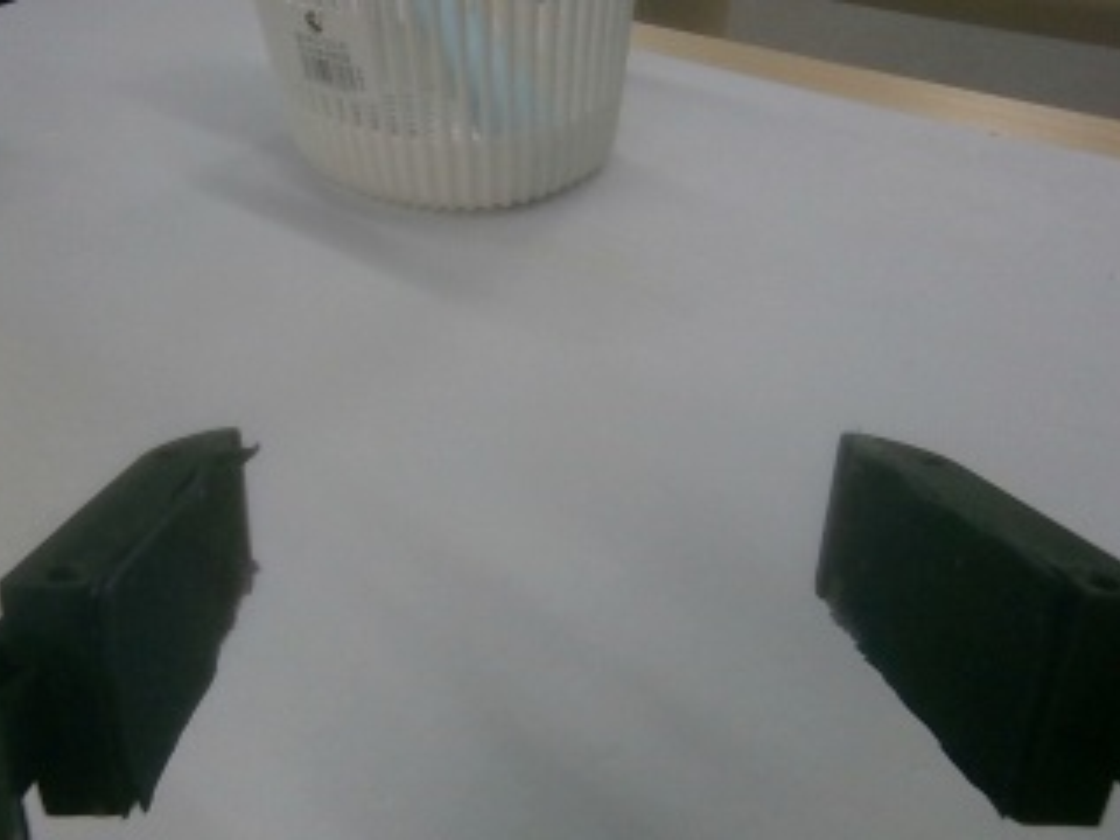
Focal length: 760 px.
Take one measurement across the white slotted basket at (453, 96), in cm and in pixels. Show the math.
Physical size ≈ 12.9 cm
Edge pixels: (288, 105), (617, 105)
Apparent size = 617 - 288 = 329 px
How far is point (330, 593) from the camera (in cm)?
18.2
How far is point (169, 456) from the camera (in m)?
0.088
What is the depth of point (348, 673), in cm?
16.8
